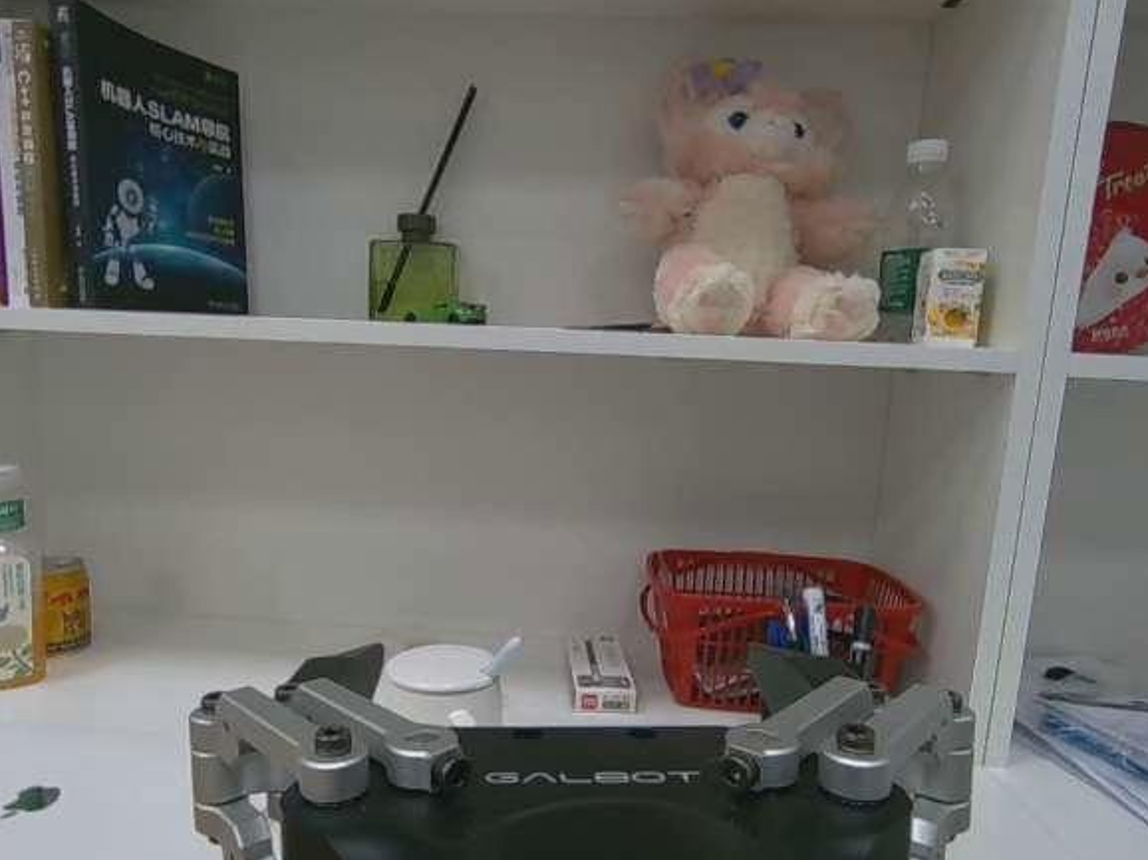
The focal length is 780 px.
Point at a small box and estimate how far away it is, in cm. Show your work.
Position in the image: (598, 674)
Edge pixels: (570, 678), (629, 672)
Size in pixels = √((629 - 570)² + (678 - 672)²) = 59 px
Physical size ≈ 6.0 cm
Depth = focal length · physical size / size in pixels = 780 · 6.0 / 59 = 79.3 cm
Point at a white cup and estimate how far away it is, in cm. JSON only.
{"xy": [441, 682], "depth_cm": 54.4}
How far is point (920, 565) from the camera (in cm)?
74.8
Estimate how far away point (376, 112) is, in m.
0.82
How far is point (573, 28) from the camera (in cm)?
79.1
